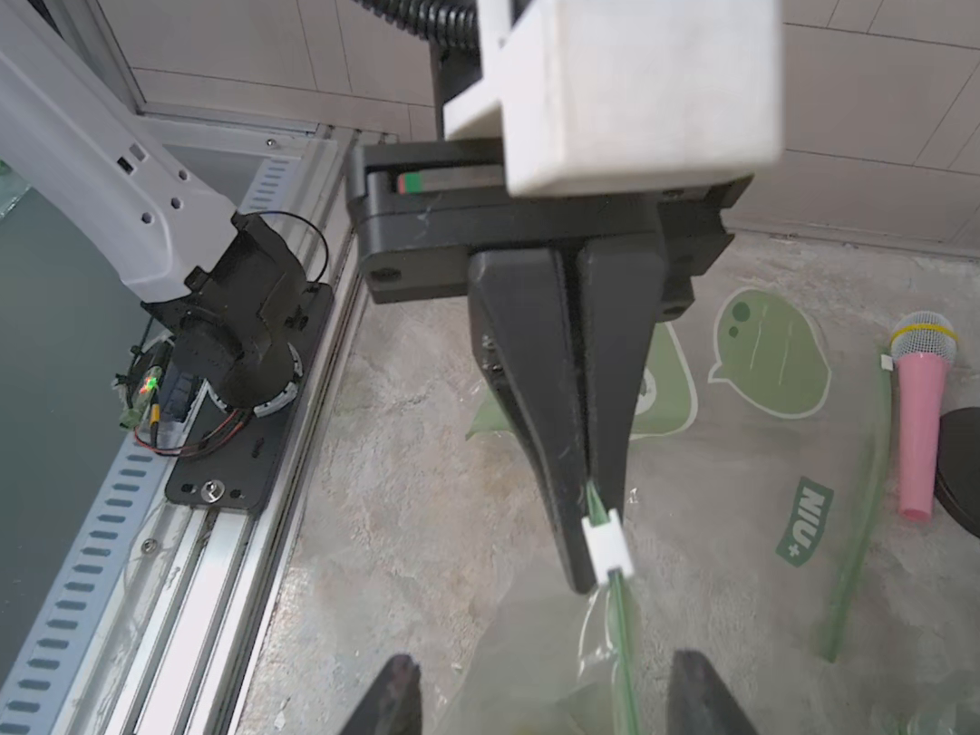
Relative to the gripper, how far over to the left or right is the white slider @ (606, 544) (cm)? Use signs: + is right. +1.3
What advance is still needed to bring the fingertips level with the white slider @ (606, 544) (cm)? 3.8
